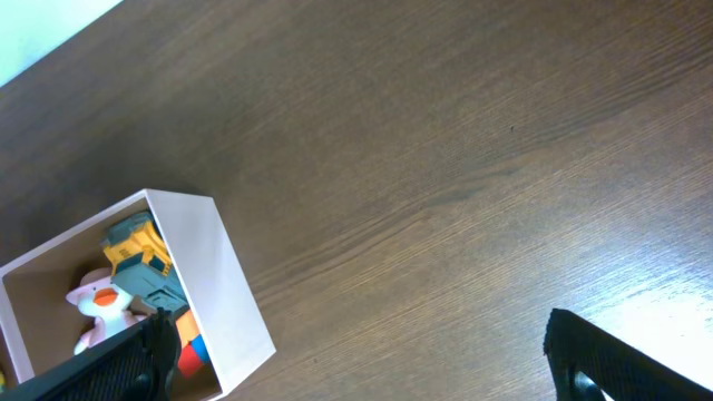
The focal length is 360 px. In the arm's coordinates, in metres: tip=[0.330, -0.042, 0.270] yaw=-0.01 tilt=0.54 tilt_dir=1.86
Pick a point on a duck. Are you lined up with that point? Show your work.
Duck: at (100, 300)
Going straight down, the gripper lands at: (401, 257)
Error right in the picture ≈ -0.309 m
Error up in the picture ≈ -0.048 m
Picture right, in the arm's axes = (cos(yaw), sin(yaw)) = (cos(-0.01), sin(-0.01)) = (1.000, -0.010)
Picture up, in the arm's axes = (-sin(yaw), cos(yaw)) = (0.010, 1.000)
Move = error right · picture right + error up · picture up = -0.309 · (1.000, -0.010) + (-0.048) · (0.010, 1.000) = (-0.309, -0.045) m
Goal = tip + move = (0.330, -0.042) + (-0.309, -0.045) = (0.021, -0.087) m
Distance to move = √((-0.309)² + (-0.045)²) = 0.312 m
Lined up (within 0.02 m)? 0.312 ≥ 0.02, so no
